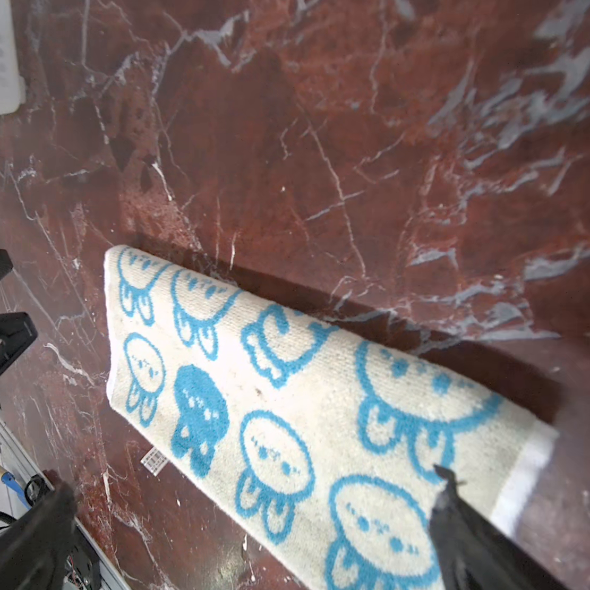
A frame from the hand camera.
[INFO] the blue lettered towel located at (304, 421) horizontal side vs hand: right
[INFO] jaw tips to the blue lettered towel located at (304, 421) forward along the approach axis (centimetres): 6.9
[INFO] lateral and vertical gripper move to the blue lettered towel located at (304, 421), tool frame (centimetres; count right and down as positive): (2.9, 4.0)
